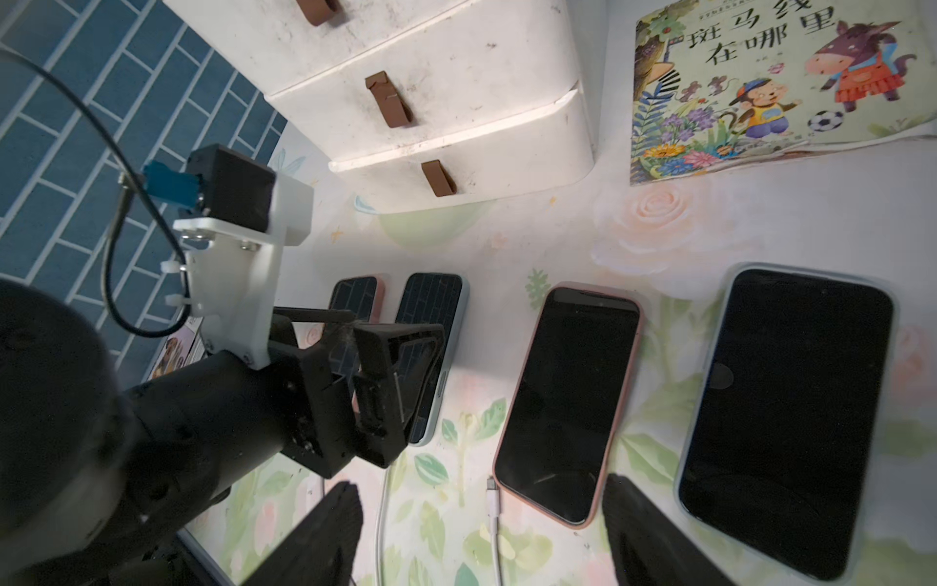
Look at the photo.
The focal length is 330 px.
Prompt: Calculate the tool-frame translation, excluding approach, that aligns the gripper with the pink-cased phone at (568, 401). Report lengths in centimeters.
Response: Go 6.7 centimeters to the right and 7.6 centimeters down.

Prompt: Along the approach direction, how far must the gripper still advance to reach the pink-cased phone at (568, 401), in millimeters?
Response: Roughly 121 millimeters.

